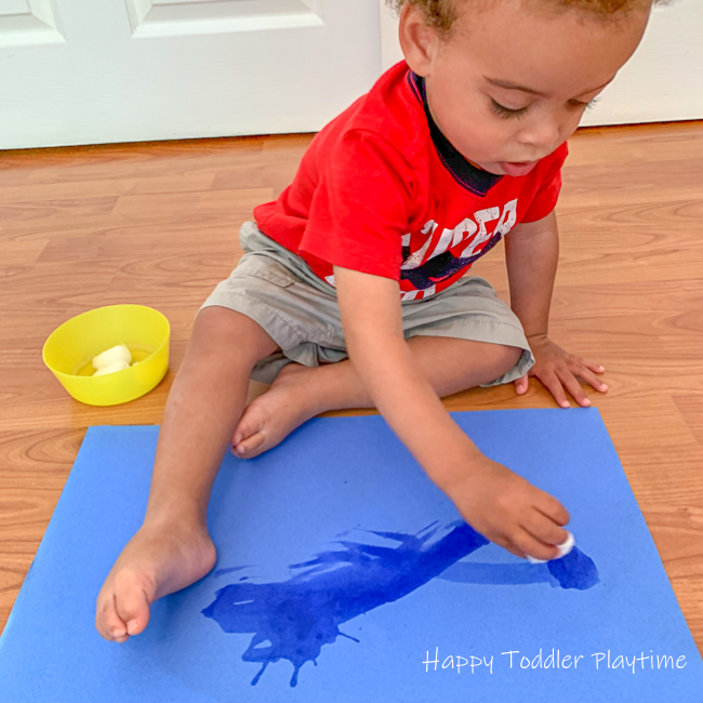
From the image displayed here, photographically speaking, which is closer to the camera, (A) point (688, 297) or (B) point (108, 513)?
(B) point (108, 513)

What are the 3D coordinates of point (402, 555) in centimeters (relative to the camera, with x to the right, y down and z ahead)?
(4, 18, 56)

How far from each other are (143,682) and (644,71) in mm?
1314

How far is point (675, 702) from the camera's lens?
46cm

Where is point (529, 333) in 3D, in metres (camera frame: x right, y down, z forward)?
(0.21, -0.02, 0.76)

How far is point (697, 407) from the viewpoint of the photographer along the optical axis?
2.26ft

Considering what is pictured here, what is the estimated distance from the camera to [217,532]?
0.58 m

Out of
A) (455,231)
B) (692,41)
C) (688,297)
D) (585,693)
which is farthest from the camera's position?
(692,41)

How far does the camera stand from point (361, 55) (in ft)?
4.04

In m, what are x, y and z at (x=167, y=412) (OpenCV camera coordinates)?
(-0.17, 0.06, 0.60)

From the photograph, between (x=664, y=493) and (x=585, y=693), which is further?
(x=664, y=493)

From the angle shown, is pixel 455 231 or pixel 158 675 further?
pixel 455 231

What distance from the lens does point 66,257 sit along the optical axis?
3.28ft

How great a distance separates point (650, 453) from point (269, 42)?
1.00 metres

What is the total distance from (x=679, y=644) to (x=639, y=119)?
44.3 inches

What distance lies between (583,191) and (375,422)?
653 mm

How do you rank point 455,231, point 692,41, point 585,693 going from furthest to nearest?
point 692,41 > point 455,231 > point 585,693

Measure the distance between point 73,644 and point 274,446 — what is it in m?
0.24

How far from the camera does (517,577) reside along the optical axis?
0.54 metres

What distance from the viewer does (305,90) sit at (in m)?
1.27

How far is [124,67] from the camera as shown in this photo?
1237 mm

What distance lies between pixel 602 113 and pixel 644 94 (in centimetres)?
8

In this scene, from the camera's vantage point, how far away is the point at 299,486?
621 mm
